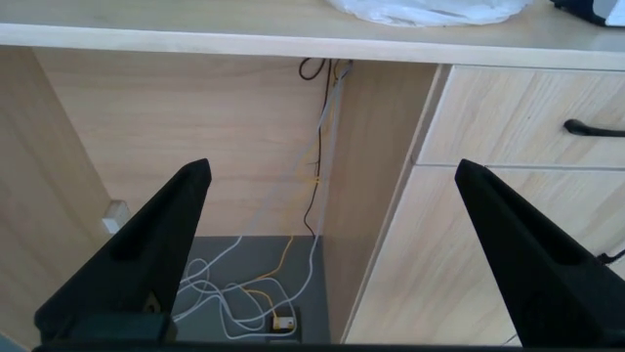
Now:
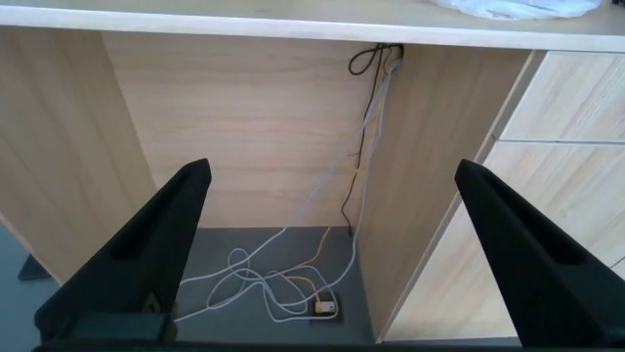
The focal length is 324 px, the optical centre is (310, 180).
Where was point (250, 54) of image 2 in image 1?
[190, 57]
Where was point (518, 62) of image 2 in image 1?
[429, 75]
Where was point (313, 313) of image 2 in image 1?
[271, 329]
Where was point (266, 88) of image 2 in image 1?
[211, 93]
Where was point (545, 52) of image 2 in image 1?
[450, 66]
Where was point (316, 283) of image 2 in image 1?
[275, 296]
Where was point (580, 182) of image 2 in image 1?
hidden
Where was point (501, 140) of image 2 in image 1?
[419, 164]
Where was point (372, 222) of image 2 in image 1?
[332, 235]
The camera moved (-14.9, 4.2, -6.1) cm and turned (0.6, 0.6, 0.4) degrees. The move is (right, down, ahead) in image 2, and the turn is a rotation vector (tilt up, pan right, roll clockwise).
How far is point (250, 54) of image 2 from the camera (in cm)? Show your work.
In image 1: (190, 57)
Lens distortion: small
With the camera's turn undone = (190, 57) rotated by (-0.6, -0.6, -0.4) degrees = (186, 61)
Disparity in x = 186 − 250 = -64 px
Pixels from centre = 186 − 310 = -124 px
Depth = (focal length × move right − pixels from centre × move ahead) / disparity = (324 × (-14.9) − (-124) × (-6.1)) / (-64) = (-4827.6 − 756.4) / (-64) = -5584 / (-64) = 87.2 cm
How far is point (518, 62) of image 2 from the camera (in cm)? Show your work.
In image 1: (429, 75)
Lens distortion: small
With the camera's turn undone = (429, 75) rotated by (-0.6, -0.6, -0.4) degrees = (424, 78)
Disparity in x = 424 − 518 = -94 px
Pixels from centre = 424 − 310 = 114 px
Depth = (focal length × move right − pixels from centre × move ahead) / disparity = (324 × (-14.9) − 114 × (-6.1)) / (-94) = (-4827.6 − (-695.4)) / (-94) = -4132.2 / (-94) = 44.0 cm
